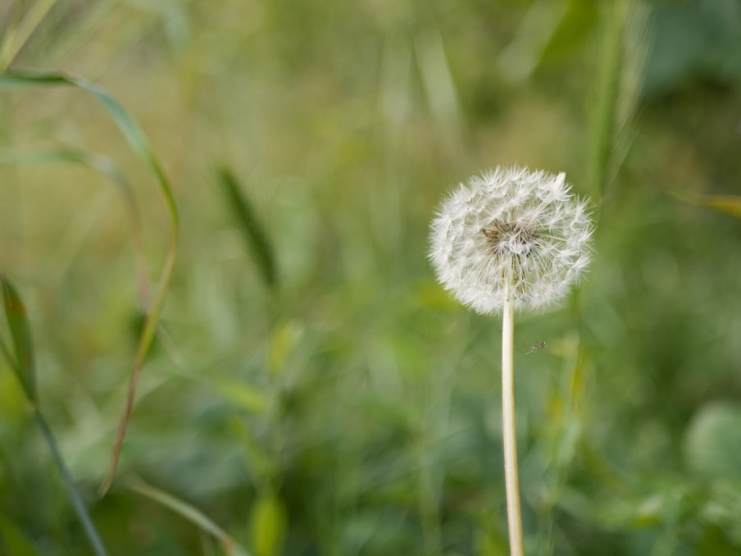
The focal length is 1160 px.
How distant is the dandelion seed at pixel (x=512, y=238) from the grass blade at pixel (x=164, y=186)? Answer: approx 4.9 inches
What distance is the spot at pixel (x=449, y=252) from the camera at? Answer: 11.8 inches.
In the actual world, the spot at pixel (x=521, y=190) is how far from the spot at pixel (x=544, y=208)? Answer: I get 0.3 inches.
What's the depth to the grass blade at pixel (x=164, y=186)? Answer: Its depth is about 14.4 inches.
